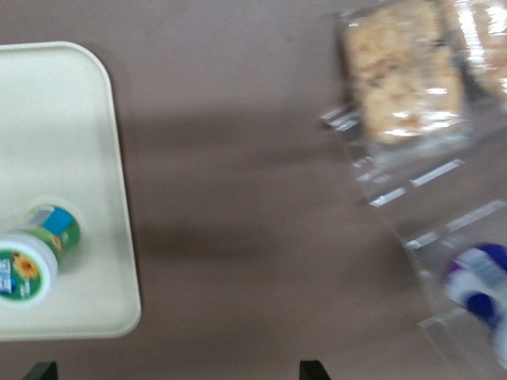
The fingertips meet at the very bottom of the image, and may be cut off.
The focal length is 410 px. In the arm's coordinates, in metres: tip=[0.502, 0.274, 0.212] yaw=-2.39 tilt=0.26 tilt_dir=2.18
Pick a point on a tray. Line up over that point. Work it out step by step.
Tray: at (116, 170)
Where the gripper would land: (206, 191)
Offset right in the image ≈ -0.076 m
Offset up in the image ≈ 0.020 m
Image right, in the arm's axes = (cos(yaw), sin(yaw)) = (cos(-2.39), sin(-2.39)) = (-0.731, -0.683)
Image up, in the arm's axes = (-sin(yaw), cos(yaw)) = (0.683, -0.731)
Move = offset right × image right + offset up × image up = -0.076 × (-0.731, -0.683) + 0.020 × (0.683, -0.731) = (0.069, 0.037) m
Target = tip + move = (0.502, 0.274) + (0.069, 0.037) = (0.571, 0.311) m
Distance to move = √(0.069² + 0.037²) = 0.078 m
Lined up before moving (within 0.02 m)? 0.078 ≥ 0.02, so no
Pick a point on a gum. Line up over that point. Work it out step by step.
Gum: at (22, 264)
Where the gripper would land: (206, 191)
Offset right in the image ≈ -0.129 m
Offset up in the image ≈ -0.027 m
Image right, in the arm's axes = (cos(yaw), sin(yaw)) = (cos(-2.39), sin(-2.39)) = (-0.731, -0.683)
Image up, in the arm's axes = (-sin(yaw), cos(yaw)) = (0.683, -0.731)
Move = offset right × image right + offset up × image up = -0.129 × (-0.731, -0.683) + (-0.027) × (0.683, -0.731) = (0.076, 0.108) m
Target = tip + move = (0.502, 0.274) + (0.076, 0.108) = (0.578, 0.382) m
Distance to move = √(0.076² + 0.108²) = 0.132 m
Lined up before moving (within 0.02 m)? 0.132 ≥ 0.02, so no
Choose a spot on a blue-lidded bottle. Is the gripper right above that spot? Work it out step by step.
Blue-lidded bottle: at (504, 314)
Where the gripper would land: (206, 191)
Offset right in the image ≈ 0.170 m
Offset up in the image ≈ -0.028 m
Image right, in the arm's axes = (cos(yaw), sin(yaw)) = (cos(-2.39), sin(-2.39)) = (-0.731, -0.683)
Image up, in the arm's axes = (-sin(yaw), cos(yaw)) = (0.683, -0.731)
Move = offset right × image right + offset up × image up = 0.170 × (-0.731, -0.683) + (-0.028) × (0.683, -0.731) = (-0.143, -0.096) m
Target = tip + move = (0.502, 0.274) + (-0.143, -0.096) = (0.359, 0.178) m
Distance to move = √((-0.143)² + (-0.096)²) = 0.172 m
Lined up (within 0.02 m)? 0.172 ≥ 0.02, so no
